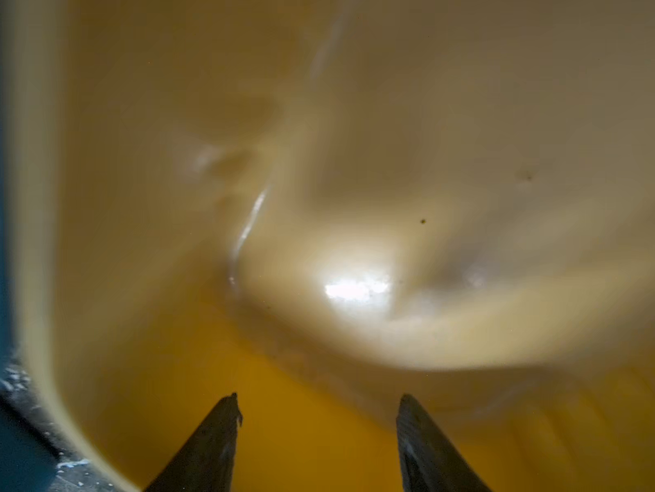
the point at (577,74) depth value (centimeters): 7.4
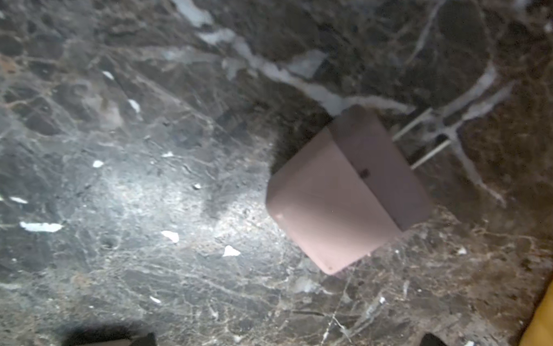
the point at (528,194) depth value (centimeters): 11.8
